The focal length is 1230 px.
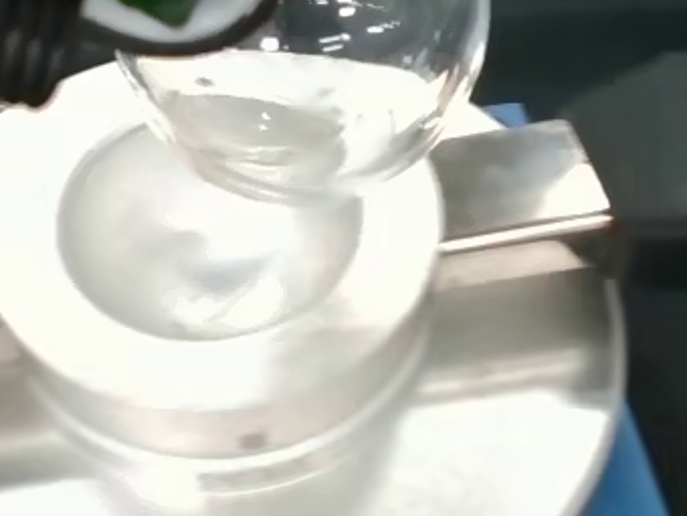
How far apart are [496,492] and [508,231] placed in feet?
0.147

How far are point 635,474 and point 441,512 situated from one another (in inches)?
2.30

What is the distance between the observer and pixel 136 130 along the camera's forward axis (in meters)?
0.221

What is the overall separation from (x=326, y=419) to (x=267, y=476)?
0.047 feet

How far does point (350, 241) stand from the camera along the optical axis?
8.33 inches

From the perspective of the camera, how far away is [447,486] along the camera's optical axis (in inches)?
8.39

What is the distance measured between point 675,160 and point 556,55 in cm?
16.8

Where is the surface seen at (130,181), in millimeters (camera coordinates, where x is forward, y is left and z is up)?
(218, 38, 14)

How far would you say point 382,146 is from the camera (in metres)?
0.180

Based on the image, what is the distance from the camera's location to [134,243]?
21.3 centimetres

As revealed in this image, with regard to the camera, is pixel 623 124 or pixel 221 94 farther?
pixel 623 124

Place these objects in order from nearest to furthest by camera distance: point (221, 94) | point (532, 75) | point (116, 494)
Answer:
1. point (221, 94)
2. point (116, 494)
3. point (532, 75)

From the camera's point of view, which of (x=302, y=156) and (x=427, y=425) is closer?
(x=302, y=156)

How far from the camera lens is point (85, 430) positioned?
0.675ft

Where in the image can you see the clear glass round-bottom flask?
(318, 19)

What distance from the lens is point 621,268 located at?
221mm

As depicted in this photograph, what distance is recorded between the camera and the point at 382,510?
21.0 centimetres

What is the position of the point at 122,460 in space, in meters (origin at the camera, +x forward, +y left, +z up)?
(0.206, 0.037, -0.034)
